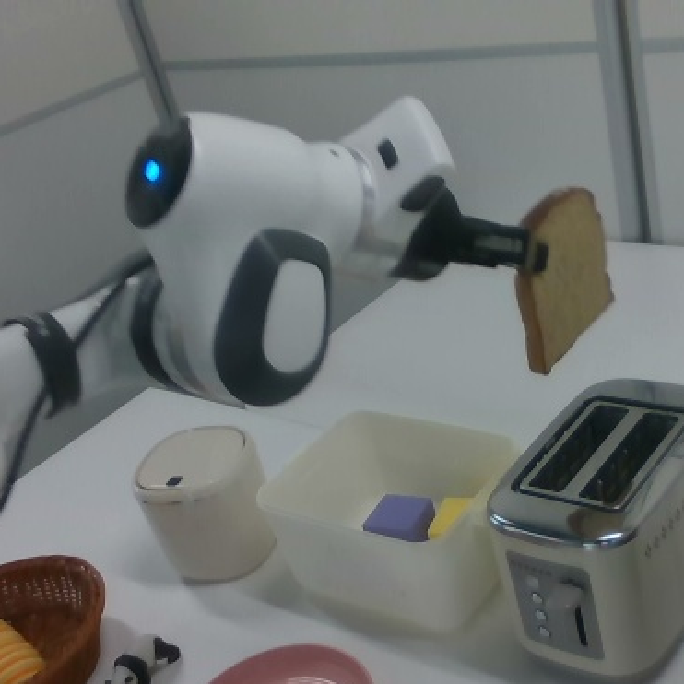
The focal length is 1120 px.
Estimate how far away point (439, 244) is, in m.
0.799
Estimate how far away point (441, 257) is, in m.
0.807
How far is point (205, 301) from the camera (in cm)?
67.9
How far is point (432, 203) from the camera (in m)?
0.791
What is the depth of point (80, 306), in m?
0.742
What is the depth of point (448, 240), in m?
0.804
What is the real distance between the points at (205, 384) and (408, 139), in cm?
20.8
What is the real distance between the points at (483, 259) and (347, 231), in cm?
15.8
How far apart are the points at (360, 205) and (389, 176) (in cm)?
2.8
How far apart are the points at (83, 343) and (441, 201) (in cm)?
26.6
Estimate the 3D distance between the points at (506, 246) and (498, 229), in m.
0.046
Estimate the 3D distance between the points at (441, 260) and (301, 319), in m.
0.153
